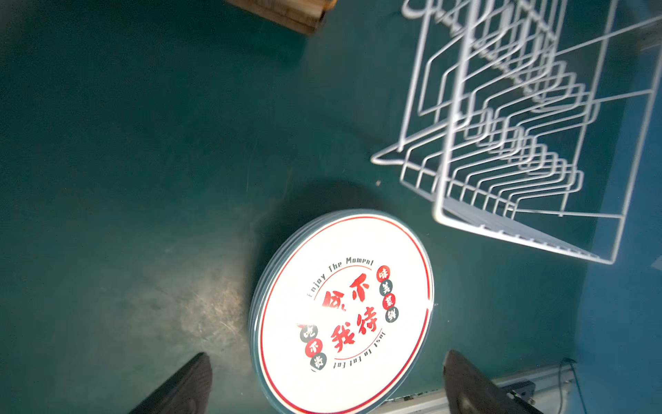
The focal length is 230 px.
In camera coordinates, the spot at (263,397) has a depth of 23.9 cm.
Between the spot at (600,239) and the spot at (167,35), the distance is 85.1 cm.
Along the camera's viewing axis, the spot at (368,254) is 23.5 cm out.
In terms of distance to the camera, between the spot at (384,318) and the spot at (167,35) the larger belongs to the spot at (384,318).
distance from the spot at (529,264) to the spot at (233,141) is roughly 52.3 cm
